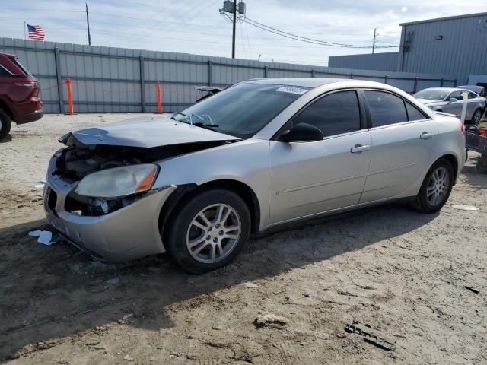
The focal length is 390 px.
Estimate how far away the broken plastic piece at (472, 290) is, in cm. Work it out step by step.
Edge pixels: (463, 285), (479, 293)
True size ≈ 14.4 cm
Size in the image = sqrt((479 - 463)^2 + (293 - 285)^2) = 18 px
Distance from the camera = focal length * true size / size in the image = 390 * 14.4 / 18 = 312.0 cm
